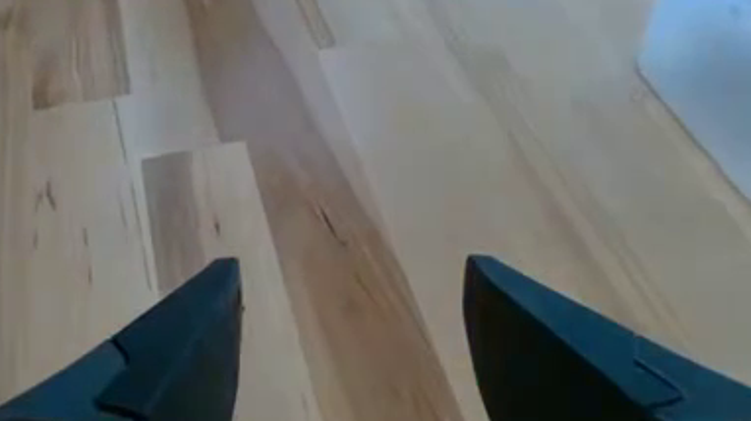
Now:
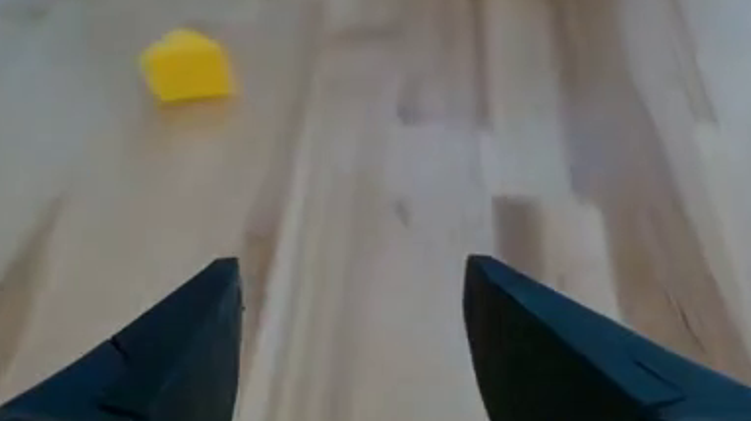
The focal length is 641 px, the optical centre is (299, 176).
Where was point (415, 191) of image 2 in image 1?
[60, 176]
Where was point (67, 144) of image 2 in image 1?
out of view
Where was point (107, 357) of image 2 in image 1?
on the gripper
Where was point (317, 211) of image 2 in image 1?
out of view
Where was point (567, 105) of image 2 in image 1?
[202, 56]
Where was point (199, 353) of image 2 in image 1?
on the gripper
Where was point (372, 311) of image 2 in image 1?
[27, 313]
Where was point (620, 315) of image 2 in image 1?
[274, 240]
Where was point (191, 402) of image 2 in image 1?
on the gripper
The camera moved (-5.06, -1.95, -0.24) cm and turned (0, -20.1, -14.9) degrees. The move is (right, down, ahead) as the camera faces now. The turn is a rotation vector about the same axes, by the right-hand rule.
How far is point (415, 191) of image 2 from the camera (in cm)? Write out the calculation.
Same point in image 1: (60, 176)
Lens distortion: small
Without the rotation = (60, 176) rotated by (0, 20.1, 14.9) degrees = (300, 147)
Parallax in x = 300 - 415 = -115 px
Pixels from centre = 300 - 299 = 1 px
Depth = (focal length × move right - pixels from centre × move ahead) / parallax = (641 × (-5.06) - 1 × (-0.24)) / (-115) = (-3243.46 - (-0.24)) / (-115) = -3243.22 / (-115) = 28.2 cm
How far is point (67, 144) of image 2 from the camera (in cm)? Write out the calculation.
Same point in image 1: out of view, so can't triangulate
Depth by eye ≈ 31.6 cm
